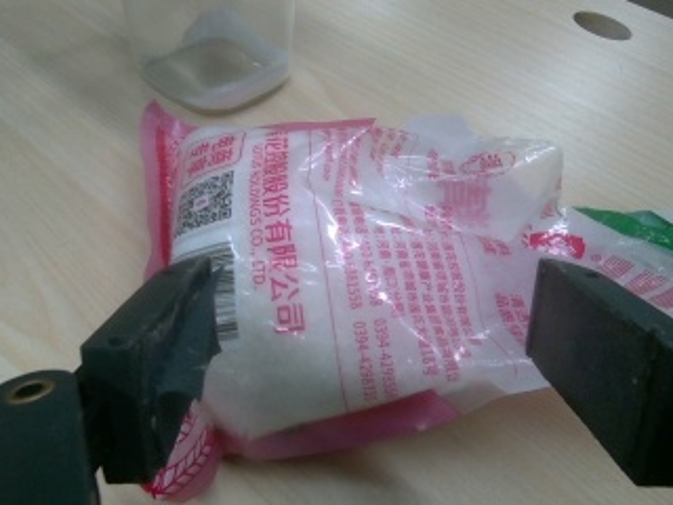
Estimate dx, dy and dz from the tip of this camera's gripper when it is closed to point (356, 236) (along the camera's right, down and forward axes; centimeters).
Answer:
(-0.1, -1.1, 1.7)

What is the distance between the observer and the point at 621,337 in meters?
0.072

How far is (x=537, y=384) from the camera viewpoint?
11.5 centimetres

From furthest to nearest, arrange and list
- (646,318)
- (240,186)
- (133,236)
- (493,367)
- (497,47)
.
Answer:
(497,47) > (133,236) > (240,186) > (493,367) > (646,318)

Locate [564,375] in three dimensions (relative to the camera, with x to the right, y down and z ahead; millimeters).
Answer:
(43, 23, 86)

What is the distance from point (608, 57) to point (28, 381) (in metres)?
0.420

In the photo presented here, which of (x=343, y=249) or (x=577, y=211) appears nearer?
(x=343, y=249)

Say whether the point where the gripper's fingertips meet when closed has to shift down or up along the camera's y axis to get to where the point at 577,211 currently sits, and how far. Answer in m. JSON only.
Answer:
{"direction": "up", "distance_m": 0.021}

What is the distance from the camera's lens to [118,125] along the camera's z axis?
0.227 metres

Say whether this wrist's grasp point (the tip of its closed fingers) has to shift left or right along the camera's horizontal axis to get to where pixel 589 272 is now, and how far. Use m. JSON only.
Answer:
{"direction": "right", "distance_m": 0.042}

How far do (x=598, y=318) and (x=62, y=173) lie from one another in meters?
0.214

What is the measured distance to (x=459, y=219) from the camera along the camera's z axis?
0.155 metres

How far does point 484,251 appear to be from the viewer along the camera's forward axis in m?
0.137

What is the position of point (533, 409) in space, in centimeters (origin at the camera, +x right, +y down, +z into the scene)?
(7.0, 5.6, 16.4)

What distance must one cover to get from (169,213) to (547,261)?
122 millimetres

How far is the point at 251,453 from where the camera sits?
128 mm

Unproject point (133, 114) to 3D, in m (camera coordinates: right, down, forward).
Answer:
(-0.105, -0.071, 0.234)

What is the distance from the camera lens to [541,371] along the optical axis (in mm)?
94

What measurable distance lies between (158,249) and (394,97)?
0.179 meters

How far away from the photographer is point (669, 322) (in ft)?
0.230

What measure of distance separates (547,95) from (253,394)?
0.928 ft

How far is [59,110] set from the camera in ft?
0.748

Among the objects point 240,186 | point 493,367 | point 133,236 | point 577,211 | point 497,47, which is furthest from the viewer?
point 497,47

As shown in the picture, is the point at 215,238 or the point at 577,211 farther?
the point at 577,211

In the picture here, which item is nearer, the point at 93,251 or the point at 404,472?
the point at 404,472

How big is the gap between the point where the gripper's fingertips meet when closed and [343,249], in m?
0.016

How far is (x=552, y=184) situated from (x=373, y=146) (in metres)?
0.066
